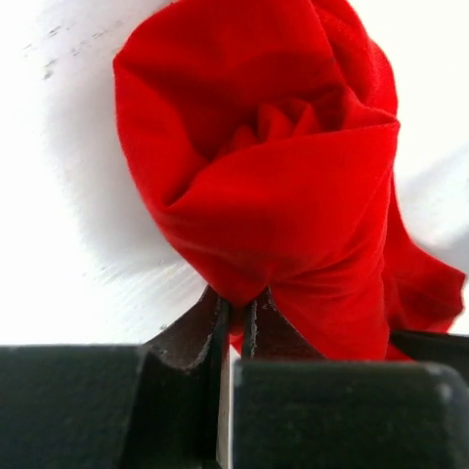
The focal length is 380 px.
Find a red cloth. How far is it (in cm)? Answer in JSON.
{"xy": [257, 124], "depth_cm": 12.6}
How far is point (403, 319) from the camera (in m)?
0.227
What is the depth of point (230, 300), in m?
0.112
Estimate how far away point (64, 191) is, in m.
0.125
